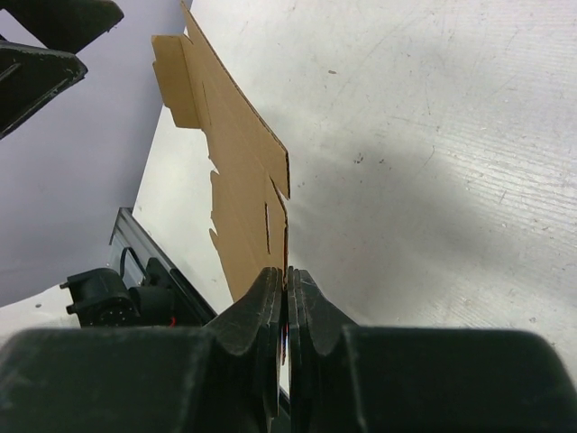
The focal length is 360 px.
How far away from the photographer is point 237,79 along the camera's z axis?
515 millimetres

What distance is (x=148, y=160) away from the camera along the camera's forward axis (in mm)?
698

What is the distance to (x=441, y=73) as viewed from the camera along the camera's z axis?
0.31m

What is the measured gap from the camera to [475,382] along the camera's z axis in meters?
0.03

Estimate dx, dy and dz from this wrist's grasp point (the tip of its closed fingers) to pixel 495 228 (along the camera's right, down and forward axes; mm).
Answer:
(162, -9, 118)

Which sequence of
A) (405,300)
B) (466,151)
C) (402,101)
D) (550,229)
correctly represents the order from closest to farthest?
(550,229) → (466,151) → (405,300) → (402,101)

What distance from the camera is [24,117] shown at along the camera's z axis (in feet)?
0.76

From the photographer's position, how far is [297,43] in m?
0.44

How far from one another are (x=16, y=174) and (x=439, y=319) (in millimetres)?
703

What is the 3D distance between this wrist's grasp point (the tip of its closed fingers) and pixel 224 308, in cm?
36.2

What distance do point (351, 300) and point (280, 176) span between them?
0.24 metres

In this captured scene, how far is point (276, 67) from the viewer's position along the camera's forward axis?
18.09 inches

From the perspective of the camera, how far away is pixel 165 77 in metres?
0.26

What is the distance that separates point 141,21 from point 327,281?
22.85 inches

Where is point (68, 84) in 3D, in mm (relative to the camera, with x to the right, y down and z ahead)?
(-139, -83, 223)

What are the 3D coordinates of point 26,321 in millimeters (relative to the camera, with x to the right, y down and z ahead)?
(-311, 127, 420)

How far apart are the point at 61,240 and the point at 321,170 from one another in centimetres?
60.2

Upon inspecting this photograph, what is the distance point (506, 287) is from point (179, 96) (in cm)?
28.4

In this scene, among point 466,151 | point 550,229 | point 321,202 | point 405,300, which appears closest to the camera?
point 550,229

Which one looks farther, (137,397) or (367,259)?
(367,259)

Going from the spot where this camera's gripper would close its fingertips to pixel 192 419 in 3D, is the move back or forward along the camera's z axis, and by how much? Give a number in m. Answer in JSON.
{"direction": "back", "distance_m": 0.118}

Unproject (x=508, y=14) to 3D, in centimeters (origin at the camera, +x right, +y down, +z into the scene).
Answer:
(17.4, -15.7, 27.5)

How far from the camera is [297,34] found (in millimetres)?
440

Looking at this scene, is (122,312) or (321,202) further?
(122,312)

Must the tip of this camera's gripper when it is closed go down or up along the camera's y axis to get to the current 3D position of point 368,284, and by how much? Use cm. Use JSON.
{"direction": "down", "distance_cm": 4.7}

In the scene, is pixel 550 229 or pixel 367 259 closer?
pixel 550 229

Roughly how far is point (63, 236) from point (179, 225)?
0.30 meters
